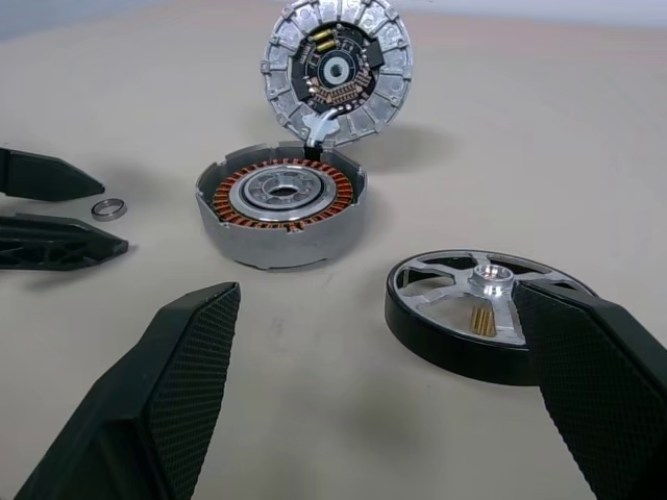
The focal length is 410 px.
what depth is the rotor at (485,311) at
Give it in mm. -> 161 mm
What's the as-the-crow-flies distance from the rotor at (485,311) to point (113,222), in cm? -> 21.7 cm
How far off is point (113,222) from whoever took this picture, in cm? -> 24.7 cm
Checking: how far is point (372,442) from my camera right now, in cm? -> 14.1 cm
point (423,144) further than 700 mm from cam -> no
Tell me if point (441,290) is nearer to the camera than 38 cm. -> yes
